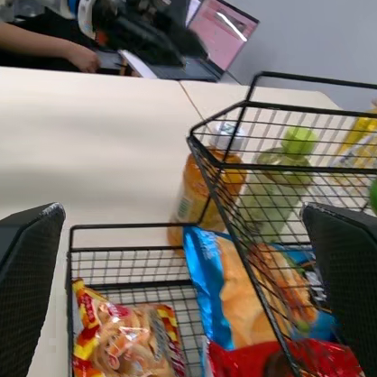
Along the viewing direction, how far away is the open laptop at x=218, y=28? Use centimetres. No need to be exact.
It's about 120 centimetres away.
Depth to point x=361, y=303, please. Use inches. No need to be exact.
That's 3 inches.
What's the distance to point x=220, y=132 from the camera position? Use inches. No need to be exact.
13 inches from the camera.
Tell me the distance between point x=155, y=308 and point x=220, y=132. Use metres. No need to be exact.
Around 0.17 metres, point to point.
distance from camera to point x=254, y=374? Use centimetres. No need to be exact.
It's 24 centimetres away.
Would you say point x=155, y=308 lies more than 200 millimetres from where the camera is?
Yes
